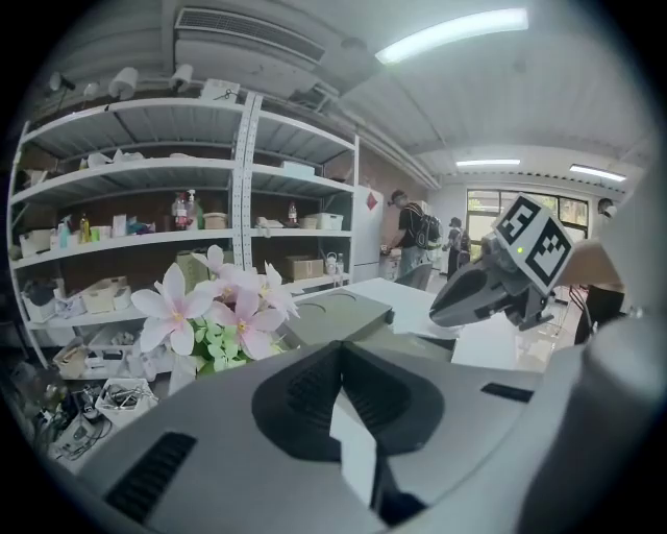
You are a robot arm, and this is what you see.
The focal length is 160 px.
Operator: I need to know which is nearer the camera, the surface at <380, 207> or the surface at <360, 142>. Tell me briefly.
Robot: The surface at <380, 207>, I think.
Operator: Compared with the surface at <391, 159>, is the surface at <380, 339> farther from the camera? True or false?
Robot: false
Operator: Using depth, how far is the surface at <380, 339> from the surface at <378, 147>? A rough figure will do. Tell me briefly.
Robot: Roughly 9 ft in a straight line.
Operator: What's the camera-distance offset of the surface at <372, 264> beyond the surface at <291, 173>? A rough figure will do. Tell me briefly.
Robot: Around 3 ft, I think.
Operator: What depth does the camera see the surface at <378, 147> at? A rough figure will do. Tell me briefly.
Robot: Roughly 7 ft.
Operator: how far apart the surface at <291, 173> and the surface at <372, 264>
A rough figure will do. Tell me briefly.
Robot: Around 4 ft.
